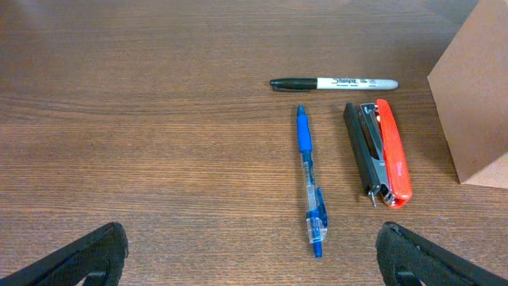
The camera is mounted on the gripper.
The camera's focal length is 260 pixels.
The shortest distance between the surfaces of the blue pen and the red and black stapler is 3.4 centimeters.
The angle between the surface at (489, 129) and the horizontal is 88 deg.
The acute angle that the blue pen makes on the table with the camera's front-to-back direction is 3 deg.
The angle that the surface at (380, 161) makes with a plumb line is 79 deg.
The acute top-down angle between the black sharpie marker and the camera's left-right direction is 2 deg.
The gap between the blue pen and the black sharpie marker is 3.0 centimeters.
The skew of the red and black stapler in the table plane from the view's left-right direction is 88 deg.
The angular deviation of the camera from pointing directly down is 34 deg.
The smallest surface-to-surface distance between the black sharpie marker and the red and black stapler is 2.2 centimeters.
